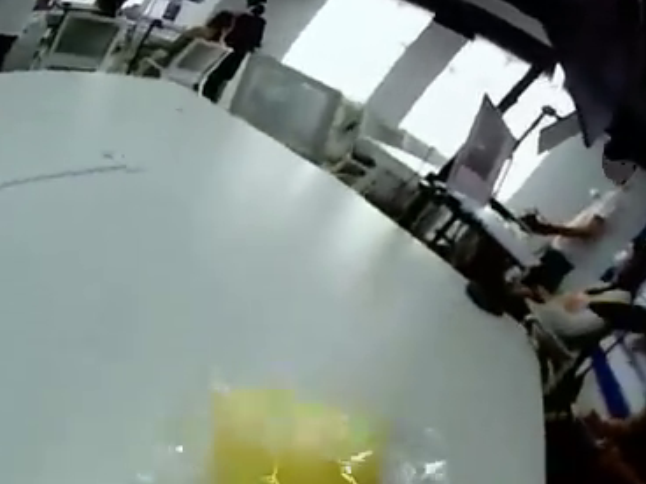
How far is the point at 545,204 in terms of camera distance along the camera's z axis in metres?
3.938

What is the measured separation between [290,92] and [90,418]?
52.52 inches

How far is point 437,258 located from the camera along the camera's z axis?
685mm

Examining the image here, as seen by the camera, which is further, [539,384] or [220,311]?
[539,384]

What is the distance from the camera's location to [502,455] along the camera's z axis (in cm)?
26.6

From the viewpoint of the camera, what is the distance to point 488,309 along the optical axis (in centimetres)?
58.4

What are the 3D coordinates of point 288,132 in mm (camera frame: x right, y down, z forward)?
(-139, -415, 1352)

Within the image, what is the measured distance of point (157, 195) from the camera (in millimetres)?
372

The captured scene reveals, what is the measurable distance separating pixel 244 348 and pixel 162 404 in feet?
0.261

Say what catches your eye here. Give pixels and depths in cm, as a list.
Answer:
- white table (169, 270): 27.9 cm
- yellow block (287, 458): 13.9 cm

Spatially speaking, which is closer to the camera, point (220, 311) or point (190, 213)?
point (220, 311)

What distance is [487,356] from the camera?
43.0 cm

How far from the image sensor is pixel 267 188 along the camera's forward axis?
21.26 inches

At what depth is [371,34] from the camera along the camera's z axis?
4.568m

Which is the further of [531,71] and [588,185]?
[588,185]

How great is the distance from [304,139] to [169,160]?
0.993 metres

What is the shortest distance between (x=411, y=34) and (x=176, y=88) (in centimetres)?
447.2

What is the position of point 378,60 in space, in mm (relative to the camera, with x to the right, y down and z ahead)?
(597, -2513, 4595)
